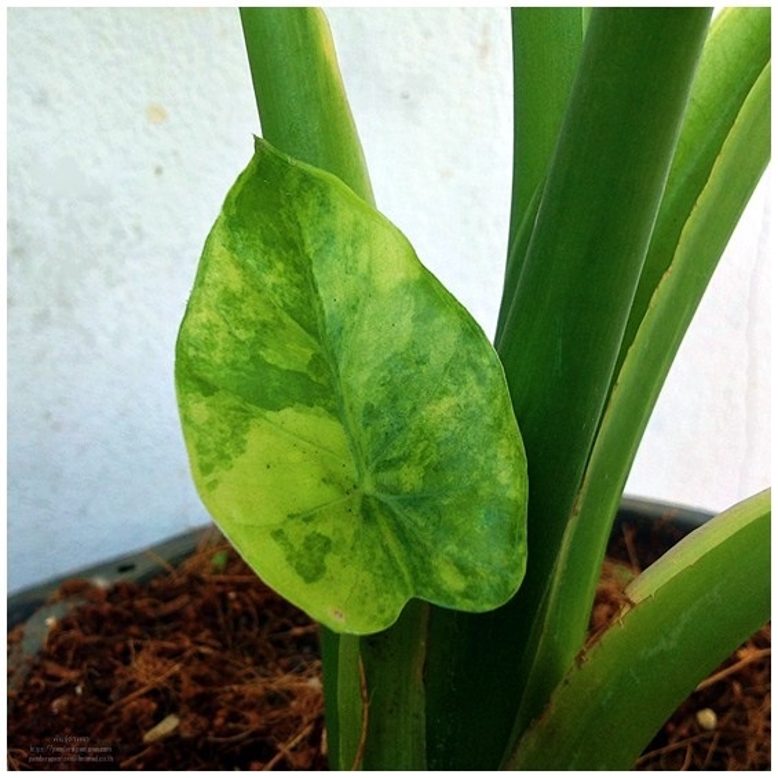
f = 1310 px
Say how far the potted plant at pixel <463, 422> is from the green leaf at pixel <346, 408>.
about 3.3 centimeters
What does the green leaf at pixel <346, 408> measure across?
about 8.6 centimeters
